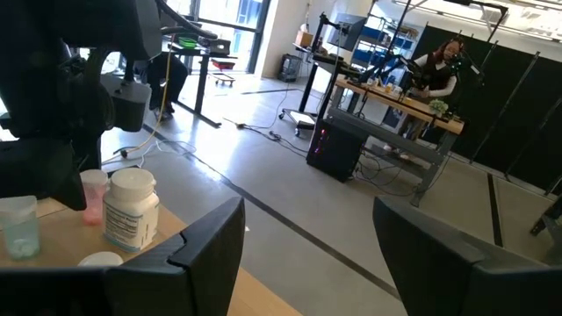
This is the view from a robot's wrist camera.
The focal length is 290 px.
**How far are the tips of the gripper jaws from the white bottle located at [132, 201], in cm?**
24.2 cm

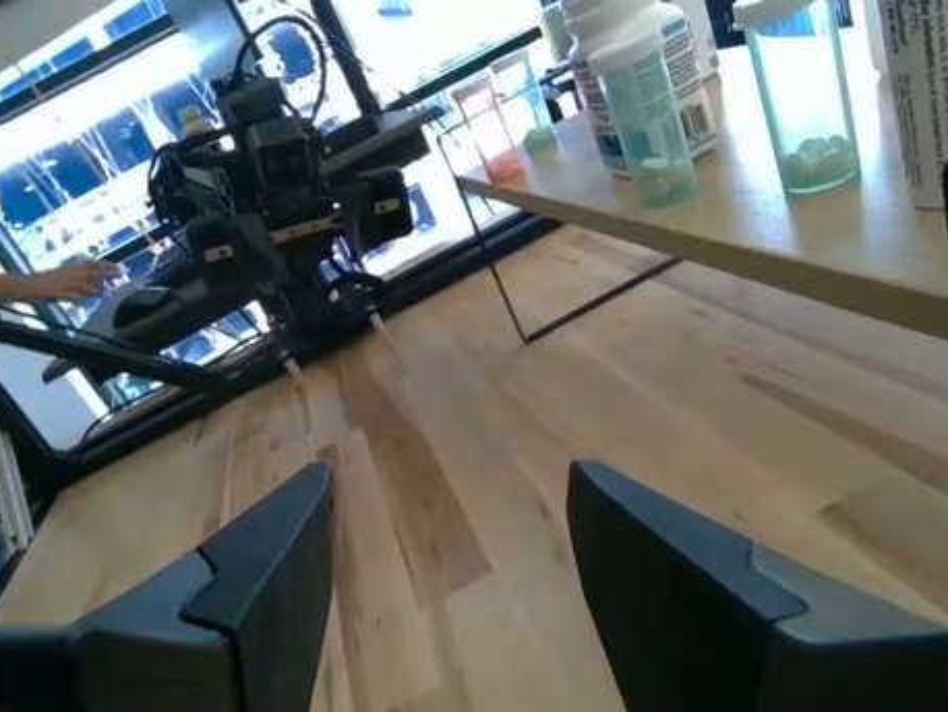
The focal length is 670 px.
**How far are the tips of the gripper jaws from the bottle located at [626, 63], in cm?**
22.6 cm

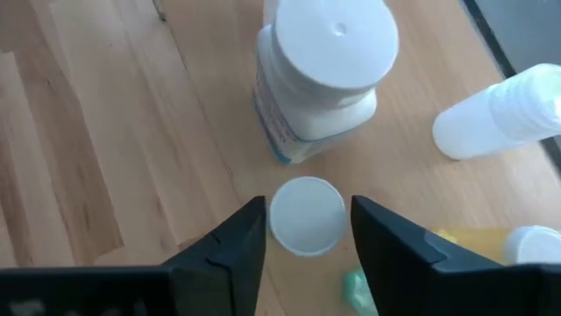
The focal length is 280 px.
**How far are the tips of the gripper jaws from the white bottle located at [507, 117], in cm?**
10.0 cm

